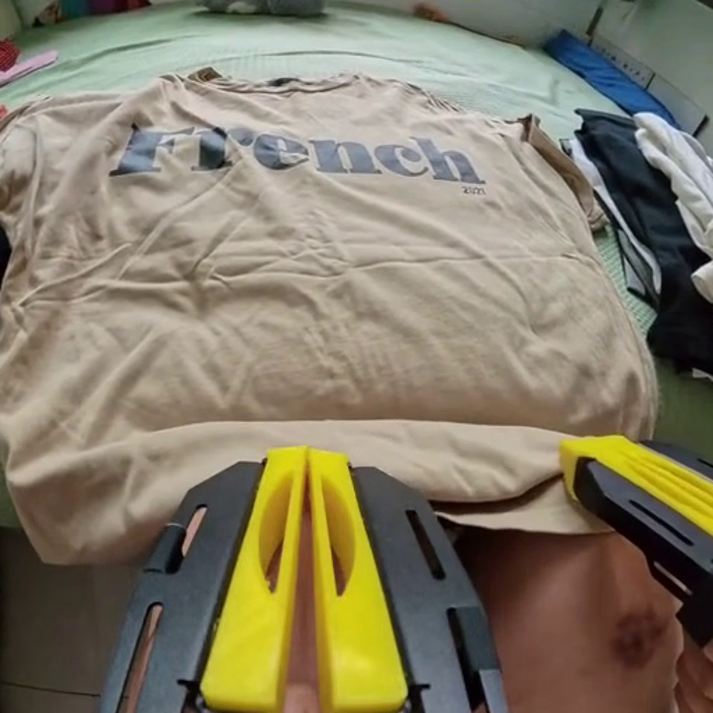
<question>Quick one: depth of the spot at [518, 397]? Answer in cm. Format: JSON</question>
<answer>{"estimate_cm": 28.8}</answer>
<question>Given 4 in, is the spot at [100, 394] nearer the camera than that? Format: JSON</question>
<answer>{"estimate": false}</answer>
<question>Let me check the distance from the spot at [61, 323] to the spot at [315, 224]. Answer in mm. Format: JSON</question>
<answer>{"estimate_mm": 217}</answer>
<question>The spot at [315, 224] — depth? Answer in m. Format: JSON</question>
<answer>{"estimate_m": 0.334}</answer>
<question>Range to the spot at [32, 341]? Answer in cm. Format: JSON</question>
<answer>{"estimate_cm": 22.4}</answer>
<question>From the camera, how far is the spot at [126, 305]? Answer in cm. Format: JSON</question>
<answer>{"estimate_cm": 27.3}</answer>
